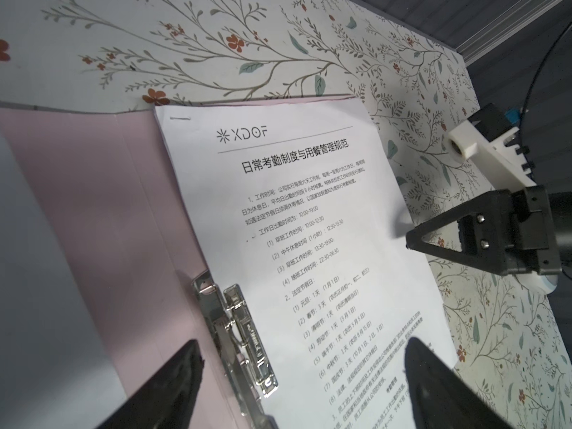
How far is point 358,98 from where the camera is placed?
0.916 feet

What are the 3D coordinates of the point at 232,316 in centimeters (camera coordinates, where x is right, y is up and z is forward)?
(-3.3, -6.0, 15.4)

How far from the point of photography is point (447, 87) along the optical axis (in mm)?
434

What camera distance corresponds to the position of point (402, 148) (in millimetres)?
310

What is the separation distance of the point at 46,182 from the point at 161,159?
0.177 ft

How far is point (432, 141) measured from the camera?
0.36 meters

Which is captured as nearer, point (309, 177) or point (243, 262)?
point (243, 262)

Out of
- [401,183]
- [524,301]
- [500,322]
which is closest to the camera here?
[401,183]

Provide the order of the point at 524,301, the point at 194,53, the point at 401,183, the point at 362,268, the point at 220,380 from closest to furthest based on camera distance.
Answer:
the point at 220,380, the point at 194,53, the point at 362,268, the point at 401,183, the point at 524,301

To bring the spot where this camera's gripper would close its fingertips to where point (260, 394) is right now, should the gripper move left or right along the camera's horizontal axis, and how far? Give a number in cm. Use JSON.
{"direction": "left", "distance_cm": 2.2}

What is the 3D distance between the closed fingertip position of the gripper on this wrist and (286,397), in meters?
0.09

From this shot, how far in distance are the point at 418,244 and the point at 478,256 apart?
48 mm

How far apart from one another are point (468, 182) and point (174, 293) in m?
0.46

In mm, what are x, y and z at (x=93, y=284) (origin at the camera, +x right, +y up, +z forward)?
(-98, -33, 131)

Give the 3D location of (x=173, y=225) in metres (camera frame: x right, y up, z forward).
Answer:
(-0.069, -0.007, 0.155)

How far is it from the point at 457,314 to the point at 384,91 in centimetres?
28.8

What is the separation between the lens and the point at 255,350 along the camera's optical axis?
15.7cm

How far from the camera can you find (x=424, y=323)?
0.25m

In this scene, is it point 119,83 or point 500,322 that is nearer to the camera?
point 119,83

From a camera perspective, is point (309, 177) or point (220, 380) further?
point (309, 177)

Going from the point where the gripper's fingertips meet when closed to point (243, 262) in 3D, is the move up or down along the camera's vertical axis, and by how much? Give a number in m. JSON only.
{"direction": "up", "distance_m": 0.020}

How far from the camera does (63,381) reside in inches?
4.63

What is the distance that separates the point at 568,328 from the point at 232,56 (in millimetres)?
819

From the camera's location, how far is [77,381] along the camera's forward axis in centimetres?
12.0

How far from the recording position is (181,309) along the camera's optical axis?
0.15m

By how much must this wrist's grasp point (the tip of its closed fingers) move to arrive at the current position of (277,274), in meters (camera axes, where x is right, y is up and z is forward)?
(-0.012, 0.010, 0.084)

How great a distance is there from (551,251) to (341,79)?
244mm
